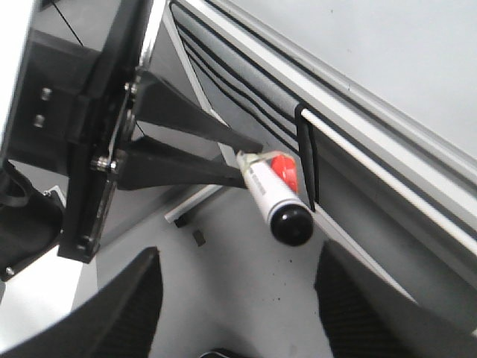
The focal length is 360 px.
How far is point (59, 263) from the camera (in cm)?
42.2
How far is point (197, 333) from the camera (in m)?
1.068
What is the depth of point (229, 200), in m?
1.312
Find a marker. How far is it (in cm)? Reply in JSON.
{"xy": [287, 216], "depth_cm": 12.0}
